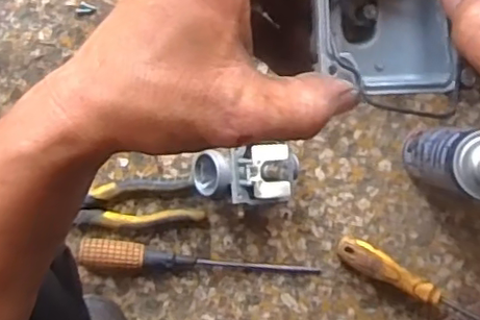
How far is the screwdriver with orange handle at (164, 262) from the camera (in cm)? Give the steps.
Edge pixels: (77, 260), (317, 268)
Physical size ~ 25.5 cm
Size in pixels = sqrt((317 - 77)**2 + (268 - 260)**2) = 240 px
Focal length ~ 610 px
Distance = focal length * physical size / size in pixels = 610 * 25.5 / 240 = 64.8 cm
